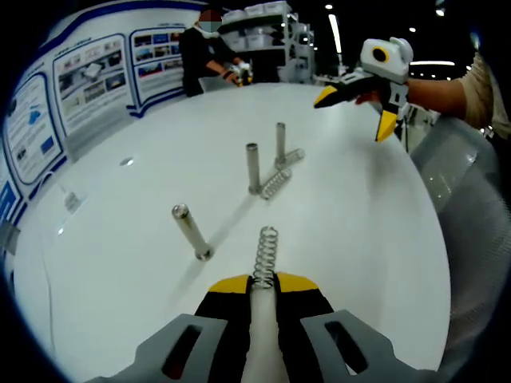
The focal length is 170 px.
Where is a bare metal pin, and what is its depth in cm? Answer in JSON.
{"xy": [181, 213], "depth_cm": 9.9}
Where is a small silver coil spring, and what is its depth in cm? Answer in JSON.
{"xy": [263, 274], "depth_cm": 12.3}
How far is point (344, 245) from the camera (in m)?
0.137
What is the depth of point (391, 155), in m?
0.260
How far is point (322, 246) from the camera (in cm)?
13.8
